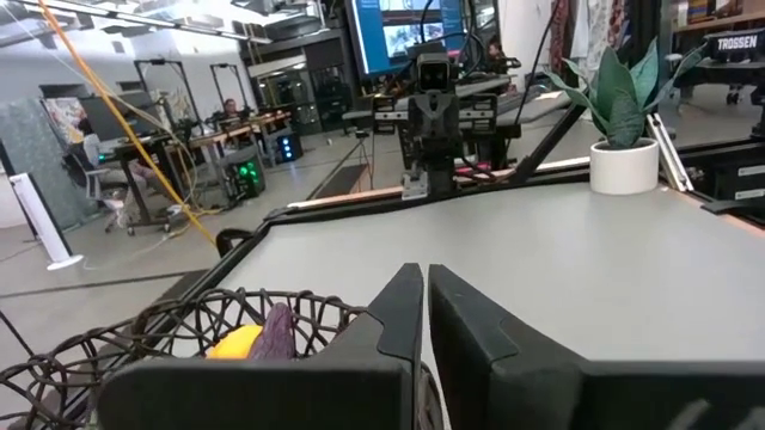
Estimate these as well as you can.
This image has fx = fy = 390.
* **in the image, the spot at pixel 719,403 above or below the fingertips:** below
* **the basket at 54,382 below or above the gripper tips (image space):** below
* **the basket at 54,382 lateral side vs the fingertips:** left
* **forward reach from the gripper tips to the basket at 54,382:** 11 centimeters
